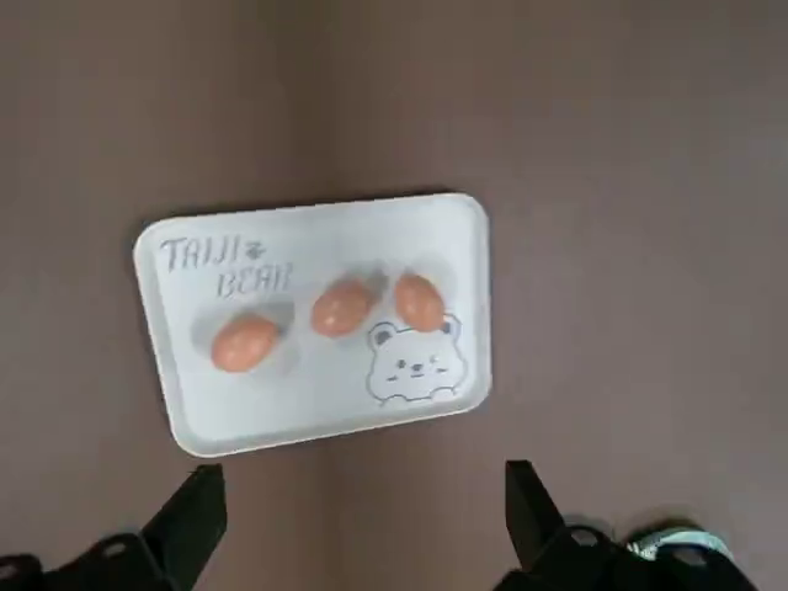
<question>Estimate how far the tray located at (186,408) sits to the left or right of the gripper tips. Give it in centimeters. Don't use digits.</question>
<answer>left: nineteen centimetres</answer>
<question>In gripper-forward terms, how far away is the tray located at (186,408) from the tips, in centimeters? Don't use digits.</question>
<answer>twenty-seven centimetres</answer>
